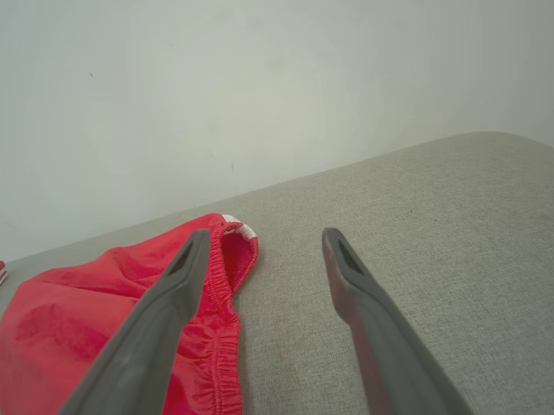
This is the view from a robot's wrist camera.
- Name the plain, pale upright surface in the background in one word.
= Wall
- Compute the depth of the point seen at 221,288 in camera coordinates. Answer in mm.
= 225
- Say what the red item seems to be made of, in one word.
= Fabric
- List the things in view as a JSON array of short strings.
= ["red cloth", "grey fabric surface", "pale wall", "gripper fingers"]
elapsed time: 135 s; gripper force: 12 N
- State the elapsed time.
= The elapsed time is 135 s.
